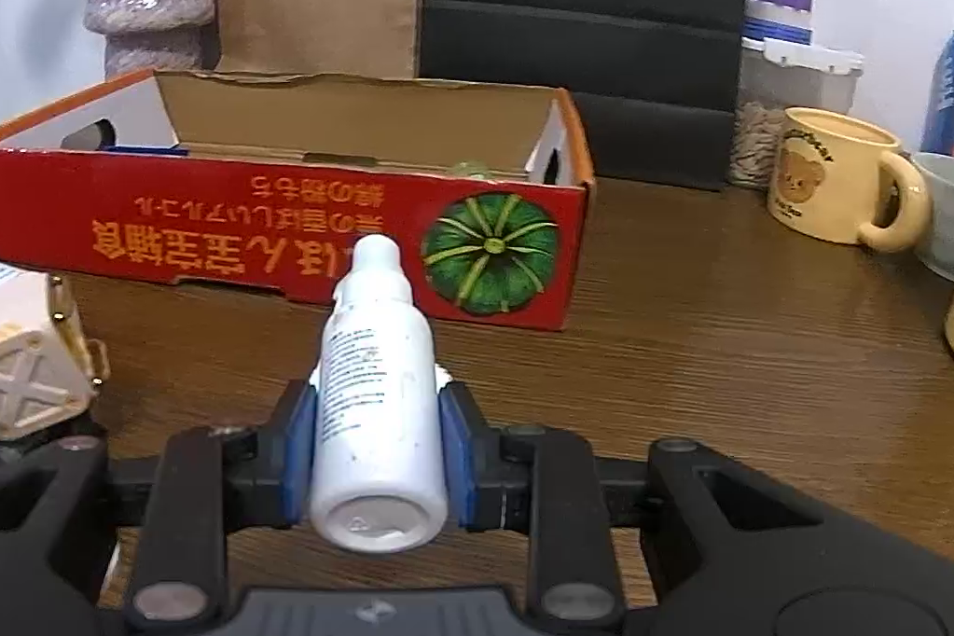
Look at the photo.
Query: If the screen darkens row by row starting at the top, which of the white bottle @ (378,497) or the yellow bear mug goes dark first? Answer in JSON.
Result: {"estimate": "the yellow bear mug"}
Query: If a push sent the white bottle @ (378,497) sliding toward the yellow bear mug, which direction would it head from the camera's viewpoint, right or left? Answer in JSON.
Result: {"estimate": "right"}
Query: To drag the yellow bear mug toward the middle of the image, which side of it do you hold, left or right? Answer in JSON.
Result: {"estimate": "left"}
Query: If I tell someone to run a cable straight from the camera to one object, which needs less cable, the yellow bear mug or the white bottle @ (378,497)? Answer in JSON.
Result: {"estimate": "the white bottle"}
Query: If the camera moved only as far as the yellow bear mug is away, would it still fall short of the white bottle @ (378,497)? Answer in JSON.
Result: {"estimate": "no"}
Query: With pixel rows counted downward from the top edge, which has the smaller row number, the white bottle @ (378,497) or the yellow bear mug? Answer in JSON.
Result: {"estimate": "the yellow bear mug"}
